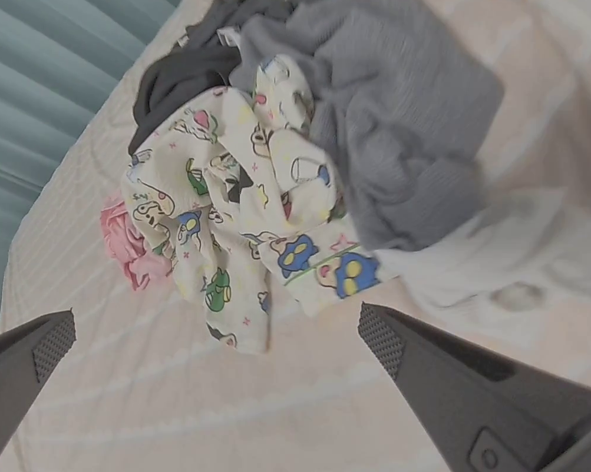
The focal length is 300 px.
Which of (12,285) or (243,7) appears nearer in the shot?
(243,7)

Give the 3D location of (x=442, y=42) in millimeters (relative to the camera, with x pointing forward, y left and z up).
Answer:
(208, -126, 142)

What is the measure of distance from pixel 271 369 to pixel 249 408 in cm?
4.8

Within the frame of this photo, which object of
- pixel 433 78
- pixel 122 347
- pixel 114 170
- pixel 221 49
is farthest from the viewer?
pixel 114 170

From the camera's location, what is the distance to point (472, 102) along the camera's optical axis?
21.9cm

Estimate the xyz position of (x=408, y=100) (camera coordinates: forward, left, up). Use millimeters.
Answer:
(201, -83, 89)

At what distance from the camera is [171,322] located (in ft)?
1.262

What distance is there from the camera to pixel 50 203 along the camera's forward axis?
907 millimetres

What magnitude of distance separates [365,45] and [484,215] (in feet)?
0.487

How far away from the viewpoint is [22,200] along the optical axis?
1213 mm

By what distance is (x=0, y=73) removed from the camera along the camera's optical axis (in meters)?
0.737

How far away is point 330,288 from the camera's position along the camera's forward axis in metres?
0.277

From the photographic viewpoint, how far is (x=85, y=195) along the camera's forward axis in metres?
0.702

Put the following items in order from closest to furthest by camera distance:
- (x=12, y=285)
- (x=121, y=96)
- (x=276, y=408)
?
(x=276, y=408) → (x=121, y=96) → (x=12, y=285)

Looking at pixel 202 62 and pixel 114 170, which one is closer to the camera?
pixel 202 62

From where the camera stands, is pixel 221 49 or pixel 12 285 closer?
pixel 221 49

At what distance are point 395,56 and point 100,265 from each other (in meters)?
0.609

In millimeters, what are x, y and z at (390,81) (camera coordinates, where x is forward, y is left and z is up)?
(205, -74, 106)

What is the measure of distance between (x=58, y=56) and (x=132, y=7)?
38.3 centimetres

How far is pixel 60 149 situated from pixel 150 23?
76.1 cm

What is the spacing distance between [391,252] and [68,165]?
46.24 inches

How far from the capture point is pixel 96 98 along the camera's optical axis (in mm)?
1059

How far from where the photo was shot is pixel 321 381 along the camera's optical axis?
0.264 meters
